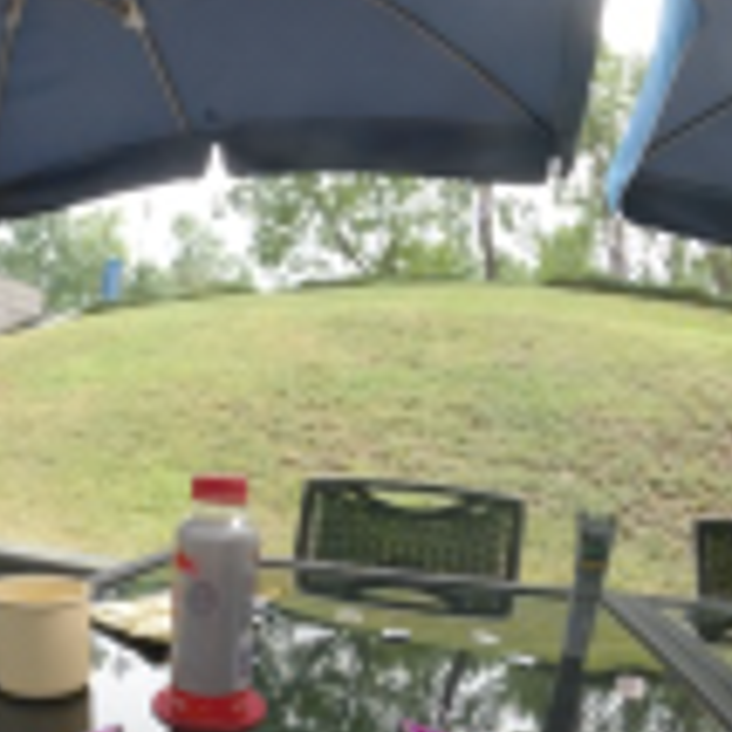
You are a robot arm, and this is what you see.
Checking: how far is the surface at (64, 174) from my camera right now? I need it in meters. 2.294 meters.
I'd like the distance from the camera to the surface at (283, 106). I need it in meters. 2.065 meters.
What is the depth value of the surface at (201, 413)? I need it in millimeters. 4294 millimeters.
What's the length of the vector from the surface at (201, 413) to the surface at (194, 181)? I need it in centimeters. 242.5 centimeters.
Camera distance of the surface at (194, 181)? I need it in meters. 2.201 meters.
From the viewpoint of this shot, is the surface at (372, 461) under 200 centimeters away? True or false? False.
